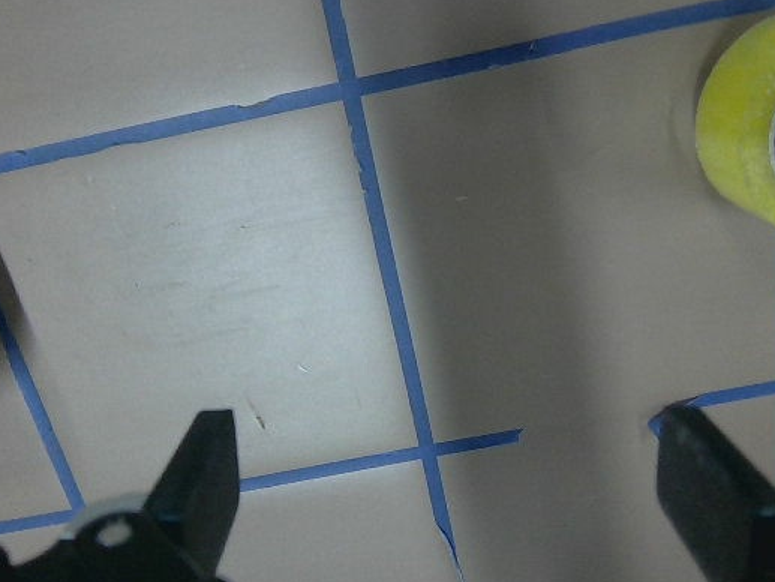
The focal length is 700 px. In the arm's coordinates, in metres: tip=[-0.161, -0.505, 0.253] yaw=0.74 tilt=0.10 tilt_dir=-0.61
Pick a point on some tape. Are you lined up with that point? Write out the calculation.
Tape: pixel (759, 71)
Where the gripper would land: (415, 187)
Offset right in the image: about 0.166 m
Offset up in the image: about 0.063 m
Image right, in the arm's axes = (cos(yaw), sin(yaw)) = (cos(0.74), sin(0.74)) = (0.738, 0.674)
Image up, in the arm's axes = (-sin(yaw), cos(yaw)) = (-0.674, 0.738)
Move = offset right * image right + offset up * image up = 0.166 * (0.738, 0.674) + 0.063 * (-0.674, 0.738) = (0.080, 0.158) m
New position = tip + move = (-0.161, -0.505) + (0.080, 0.158) = (-0.081, -0.347) m
Length of the move = sqrt(0.080^2 + 0.158^2) = 0.177 m
Lined up (within 0.02 m)? 0.177 >= 0.02, so no
